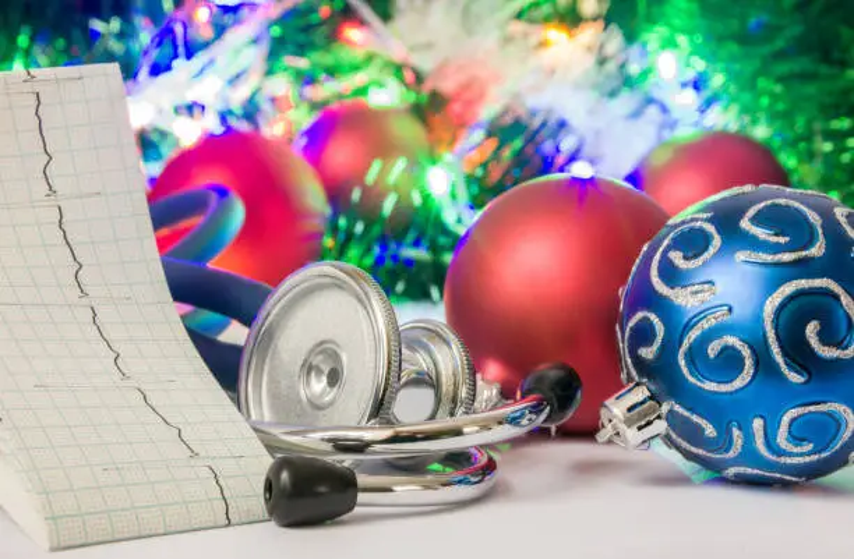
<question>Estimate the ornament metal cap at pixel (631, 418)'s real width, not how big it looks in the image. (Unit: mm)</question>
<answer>16</answer>
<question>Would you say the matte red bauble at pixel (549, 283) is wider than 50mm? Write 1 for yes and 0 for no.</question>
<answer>1</answer>
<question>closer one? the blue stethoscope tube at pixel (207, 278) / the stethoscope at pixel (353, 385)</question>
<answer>stethoscope</answer>
